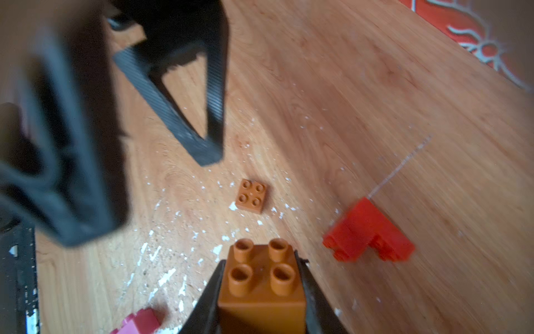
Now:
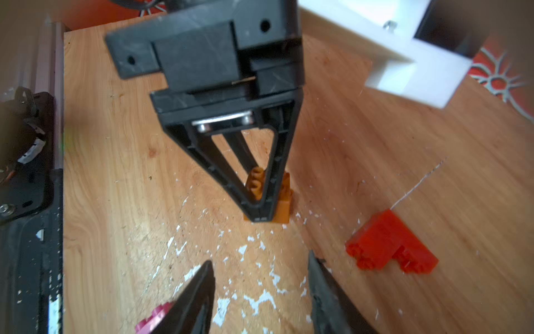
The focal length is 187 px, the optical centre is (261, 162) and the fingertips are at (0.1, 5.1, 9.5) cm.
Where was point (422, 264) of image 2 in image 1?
[398, 252]
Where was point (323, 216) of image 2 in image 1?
[299, 209]
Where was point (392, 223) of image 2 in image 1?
[367, 211]
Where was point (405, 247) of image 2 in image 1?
[380, 235]
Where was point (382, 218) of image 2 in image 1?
[358, 206]
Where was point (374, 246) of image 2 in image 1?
[348, 237]
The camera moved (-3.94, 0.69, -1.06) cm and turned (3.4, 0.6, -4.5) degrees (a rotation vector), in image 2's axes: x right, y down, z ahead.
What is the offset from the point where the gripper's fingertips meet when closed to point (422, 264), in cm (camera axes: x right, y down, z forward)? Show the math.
Same point in image 1: (398, 252)
Lens distortion: small
With the camera's turn undone = (398, 252) rotated by (-3.4, -0.6, 4.5) degrees = (391, 276)
Parallax in x = 391 - 422 = -31 px
Pixels from centre = 391 - 261 = 130 px
Depth = (focal length * move right - pixels from centre * move ahead) / parallax = (187 * (-3.94) - 130 * (-1.06)) / (-31) = (-736.78 - (-137.8)) / (-31) = -598.98 / (-31) = 19.3 cm
Right of the camera ≈ 16.7 cm
Down from the camera ≈ 9.8 cm
From the fingertips = (right, down, depth) - fingertips = (16.7, 9.8, 19.3) - (0.1, 5.1, 9.5) = (16.6, 4.7, 9.8) cm
Would the fingertips close on that exact spot? no
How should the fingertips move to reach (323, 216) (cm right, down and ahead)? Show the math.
Same point in image 1: (299, 209)
Lens distortion: small
With the camera's turn undone = (299, 209) rotated by (-3.4, -0.6, 4.5) degrees = (293, 224)
Parallax in x = 293 - 323 = -30 px
Pixels from centre = 293 - 261 = 32 px
Depth = (focal length * move right - pixels from centre * move ahead) / parallax = (187 * (-3.94) - 32 * (-1.06)) / (-30) = (-736.78 - (-33.92)) / (-30) = -702.86 / (-30) = 23.4 cm
Right of the camera ≈ 7.7 cm
Down from the camera ≈ 6.3 cm
From the fingertips = (right, down, depth) - fingertips = (7.7, 6.3, 23.4) - (0.1, 5.1, 9.5) = (7.6, 1.2, 13.9) cm
Would the fingertips close on that exact spot? no
